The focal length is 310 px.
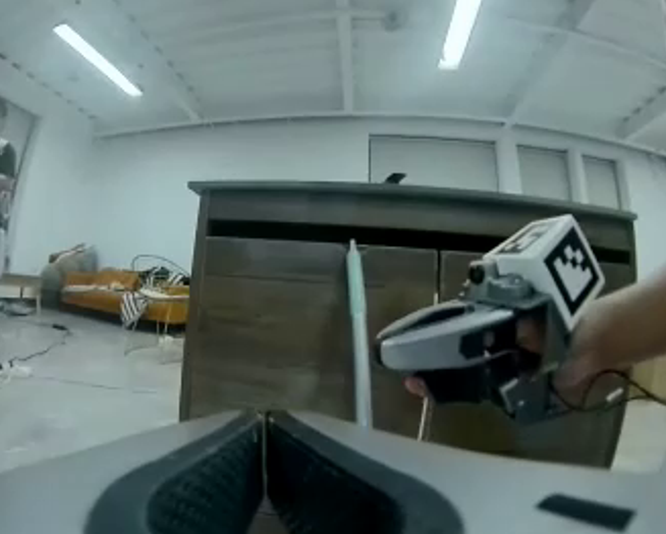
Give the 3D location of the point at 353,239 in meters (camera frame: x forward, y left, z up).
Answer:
(0.488, -0.033, 0.043)

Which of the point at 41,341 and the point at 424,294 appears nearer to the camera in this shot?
the point at 424,294

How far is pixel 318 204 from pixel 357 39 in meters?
2.93

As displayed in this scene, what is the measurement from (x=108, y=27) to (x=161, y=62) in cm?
67.6

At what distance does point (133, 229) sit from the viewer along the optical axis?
359.5 centimetres

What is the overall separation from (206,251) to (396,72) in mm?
3392

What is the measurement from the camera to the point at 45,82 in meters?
2.50

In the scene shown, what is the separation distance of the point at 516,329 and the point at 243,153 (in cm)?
397.0

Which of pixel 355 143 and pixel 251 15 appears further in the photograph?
pixel 355 143

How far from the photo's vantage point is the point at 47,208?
117.83 inches

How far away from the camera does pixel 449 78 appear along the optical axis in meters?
3.05

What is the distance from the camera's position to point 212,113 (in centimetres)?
359.3

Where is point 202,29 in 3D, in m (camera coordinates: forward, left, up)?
(2.268, 1.122, 2.267)

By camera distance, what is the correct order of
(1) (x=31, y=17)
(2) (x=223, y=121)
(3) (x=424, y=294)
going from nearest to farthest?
(3) (x=424, y=294), (1) (x=31, y=17), (2) (x=223, y=121)

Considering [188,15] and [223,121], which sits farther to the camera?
[223,121]

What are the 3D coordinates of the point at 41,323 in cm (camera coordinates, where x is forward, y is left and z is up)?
(211.8, 277.1, -58.0)

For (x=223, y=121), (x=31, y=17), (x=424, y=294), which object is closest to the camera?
(x=424, y=294)

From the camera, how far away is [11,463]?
480 millimetres

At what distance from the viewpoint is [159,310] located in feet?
9.56

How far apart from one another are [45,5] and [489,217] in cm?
373.2

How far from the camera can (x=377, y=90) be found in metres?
3.34

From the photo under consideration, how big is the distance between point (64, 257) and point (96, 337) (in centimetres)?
162.5

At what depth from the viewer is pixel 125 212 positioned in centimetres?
361.0
